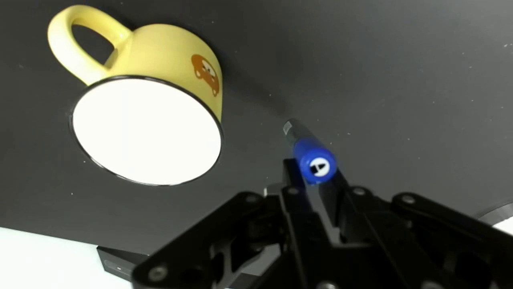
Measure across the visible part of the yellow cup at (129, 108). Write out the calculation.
True size ≈ 10.8 cm
Endpoints: (115, 174), (149, 25)
Apparent size = √((149 − 115)² + (174 − 25)²) = 153 px
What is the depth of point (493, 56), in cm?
25.6
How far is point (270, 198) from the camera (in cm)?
13.0
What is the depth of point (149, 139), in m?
0.188
